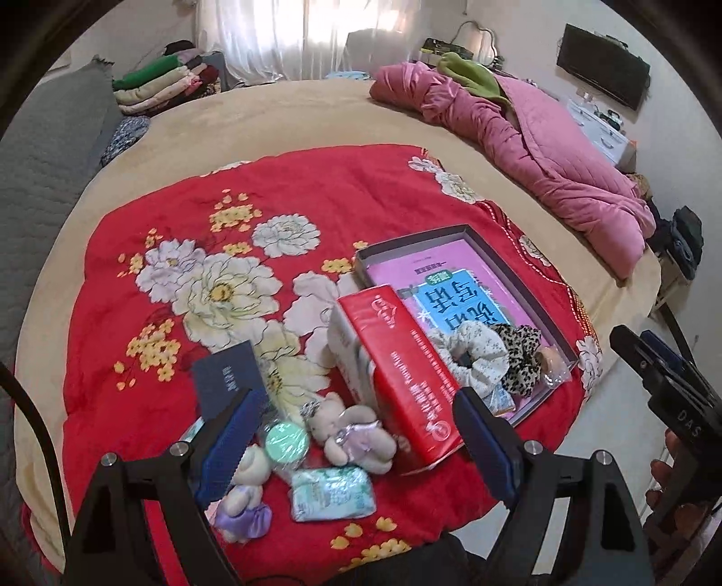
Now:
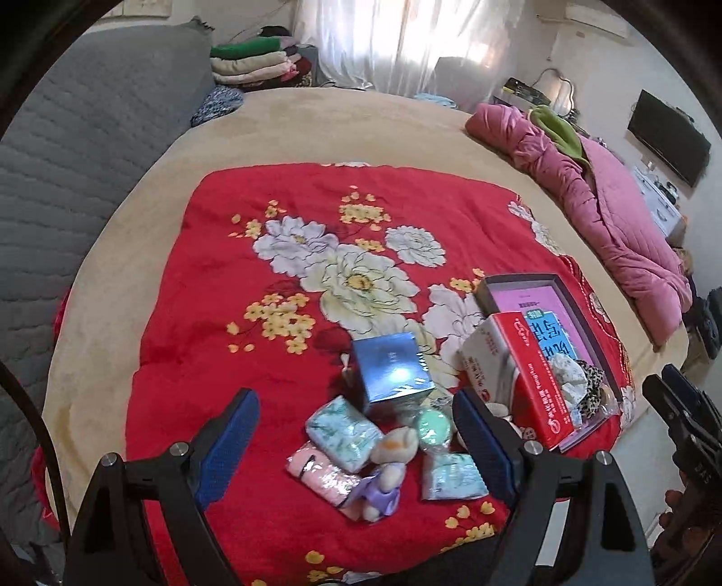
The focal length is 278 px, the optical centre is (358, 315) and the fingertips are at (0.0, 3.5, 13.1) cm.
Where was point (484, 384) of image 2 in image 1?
[351, 382]
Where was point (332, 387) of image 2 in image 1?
[199, 408]
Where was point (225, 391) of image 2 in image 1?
[119, 428]
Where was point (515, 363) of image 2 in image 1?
[369, 354]
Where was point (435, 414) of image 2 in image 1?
[282, 427]
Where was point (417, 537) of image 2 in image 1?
[298, 559]
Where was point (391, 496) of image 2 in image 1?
[246, 519]
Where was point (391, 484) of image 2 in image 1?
[231, 508]
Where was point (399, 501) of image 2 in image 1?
[270, 523]
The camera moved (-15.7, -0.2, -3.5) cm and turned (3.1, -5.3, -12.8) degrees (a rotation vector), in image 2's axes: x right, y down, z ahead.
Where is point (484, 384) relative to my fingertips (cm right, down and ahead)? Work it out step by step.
In image 1: (351, 382)
Lens distortion: too large to triangulate
Depth ≈ 31.4 cm
Right of the camera ≈ 15.8 cm
Down from the camera ≈ 8.7 cm
Offset = (right, down, depth) − fingertips = (15.8, 8.7, 31.4) − (0.0, 3.5, 13.1) = (15.8, 5.2, 18.3) cm
Between the fingers? no
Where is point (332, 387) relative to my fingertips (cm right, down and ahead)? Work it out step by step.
In image 1: (199, 408)
Lens distortion: too large to triangulate
Depth ≈ 33.0 cm
Right of the camera ≈ -3.2 cm
Down from the camera ≈ 8.8 cm
Offset = (right, down, depth) − fingertips = (-3.2, 8.8, 33.0) − (0.0, 3.5, 13.1) = (-3.2, 5.3, 19.9) cm
Between the fingers? no
